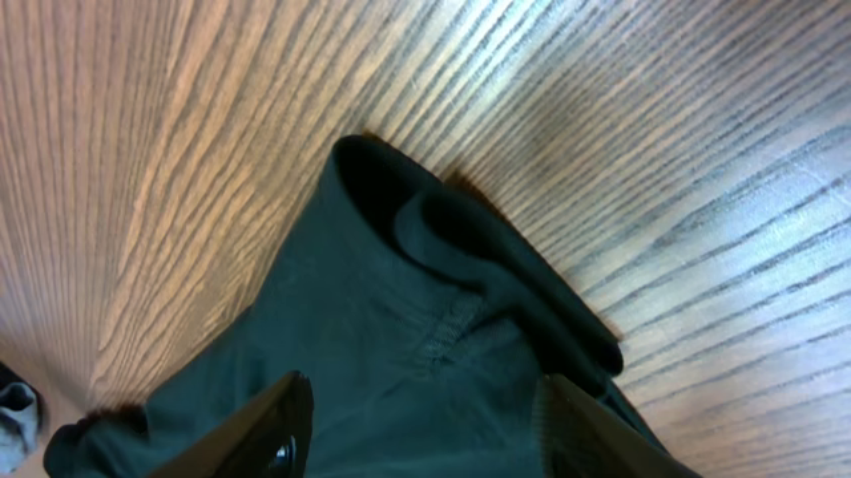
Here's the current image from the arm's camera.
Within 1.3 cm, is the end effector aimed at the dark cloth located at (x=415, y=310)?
nope
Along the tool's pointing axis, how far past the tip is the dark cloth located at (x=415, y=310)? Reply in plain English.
The forward offset of the dark cloth located at (x=415, y=310) from the gripper's fingertips along the gripper's pointing direction is 75 mm.
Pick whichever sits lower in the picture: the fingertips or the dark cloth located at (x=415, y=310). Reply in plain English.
The fingertips are lower in the picture.
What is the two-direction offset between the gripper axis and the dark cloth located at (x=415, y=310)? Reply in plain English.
The in-plane displacement from the gripper axis to the dark cloth located at (x=415, y=310) amounts to 3 mm to the left and 28 mm down.
